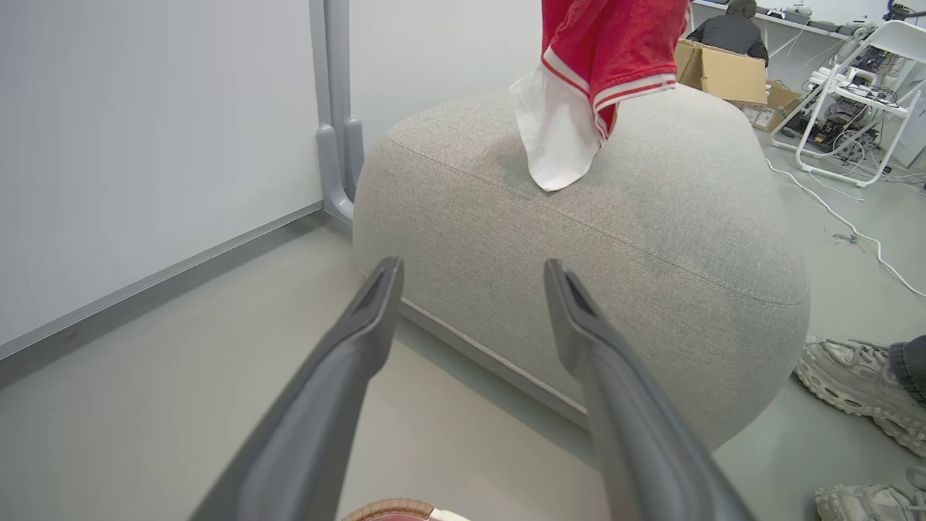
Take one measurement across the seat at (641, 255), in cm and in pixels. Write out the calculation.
Physical span ≈ 52.1 cm
Opposite edges: (355, 197), (808, 290)
Span in pixels = sqrt((808 - 355)^2 + (290 - 197)^2) = 462 px
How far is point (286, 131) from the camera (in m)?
0.604
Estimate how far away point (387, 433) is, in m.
0.474
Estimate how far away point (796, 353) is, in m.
0.321
